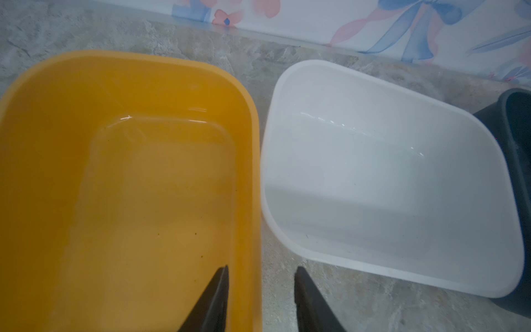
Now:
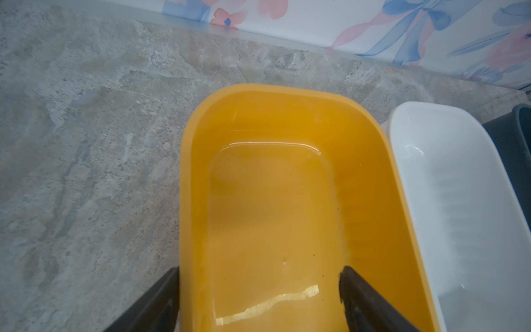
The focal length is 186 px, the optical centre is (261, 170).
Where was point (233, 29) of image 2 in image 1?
[232, 28]
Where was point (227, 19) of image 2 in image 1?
[226, 19]
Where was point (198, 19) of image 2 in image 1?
[201, 20]
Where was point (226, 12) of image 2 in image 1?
[224, 13]
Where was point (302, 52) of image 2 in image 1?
[293, 47]
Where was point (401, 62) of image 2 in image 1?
[411, 60]
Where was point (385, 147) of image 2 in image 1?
moved
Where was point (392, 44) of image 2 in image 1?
[396, 40]
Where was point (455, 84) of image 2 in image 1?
[476, 84]
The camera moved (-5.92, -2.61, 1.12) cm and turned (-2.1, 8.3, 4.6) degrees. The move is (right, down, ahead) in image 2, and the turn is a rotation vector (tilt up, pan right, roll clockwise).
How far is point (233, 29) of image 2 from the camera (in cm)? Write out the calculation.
In image 1: (232, 28)
Lens distortion: small, but non-square pixels can throw off triangulation
Depth: about 23.7 cm
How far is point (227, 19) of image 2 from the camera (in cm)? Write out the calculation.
In image 1: (226, 19)
Lens distortion: small, but non-square pixels can throw off triangulation
Depth: about 23.2 cm
